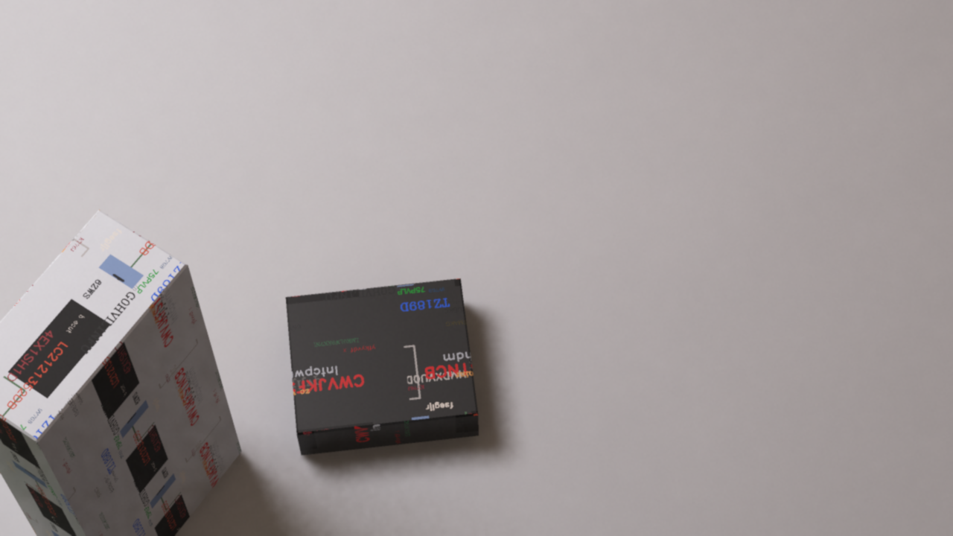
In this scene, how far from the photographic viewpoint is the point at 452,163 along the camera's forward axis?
36.15 inches

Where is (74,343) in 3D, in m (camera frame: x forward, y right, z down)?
(0.685, -0.139, 0.026)

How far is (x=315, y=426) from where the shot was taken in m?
0.831

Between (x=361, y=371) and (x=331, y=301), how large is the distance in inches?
1.43

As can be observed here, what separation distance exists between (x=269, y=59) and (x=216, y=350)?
0.155 metres

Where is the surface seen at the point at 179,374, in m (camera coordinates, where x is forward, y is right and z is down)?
(0.746, -0.112, 0.040)

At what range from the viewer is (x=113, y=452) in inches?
28.70

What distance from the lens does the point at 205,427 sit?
2.619ft

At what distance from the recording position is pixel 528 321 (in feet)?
2.885

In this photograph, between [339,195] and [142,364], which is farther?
[339,195]

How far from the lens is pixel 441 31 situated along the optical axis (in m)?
0.953

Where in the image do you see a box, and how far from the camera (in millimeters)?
(381, 367), 843 millimeters

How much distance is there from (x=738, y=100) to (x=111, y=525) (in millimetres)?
361

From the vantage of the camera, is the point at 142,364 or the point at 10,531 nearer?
the point at 142,364

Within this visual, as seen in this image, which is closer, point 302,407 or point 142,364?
point 142,364

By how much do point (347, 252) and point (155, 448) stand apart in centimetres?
16.7

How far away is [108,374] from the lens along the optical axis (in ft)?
2.261

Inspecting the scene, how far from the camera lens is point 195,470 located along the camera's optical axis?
2.667 feet
